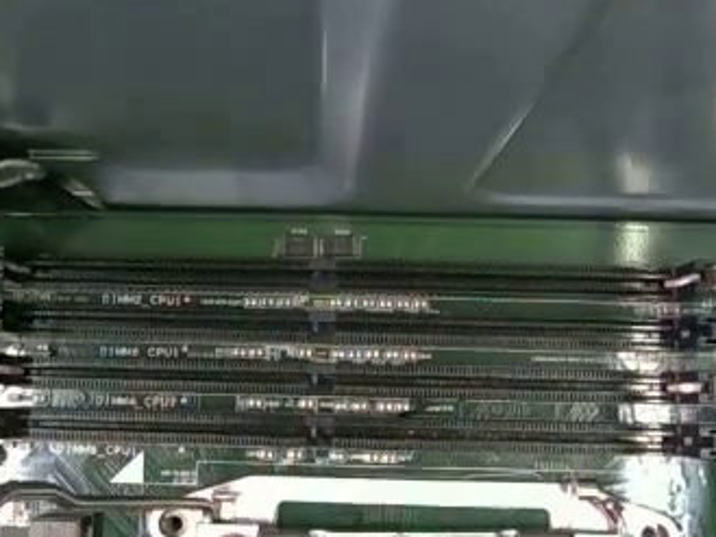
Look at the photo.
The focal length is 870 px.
Query: Depth estimate for the point at column 340, row 411, please. Roughly is fine. Spell it out.
Result: seventeen centimetres
Query: What's the depth to the point at column 144, row 377? Roughly is fine. Spell it out.
Result: seventeen centimetres
Query: What's the straight distance from the point at column 192, row 385 over to the point at column 673, row 435? Roughly is fine. Spell it out.
Result: nine centimetres
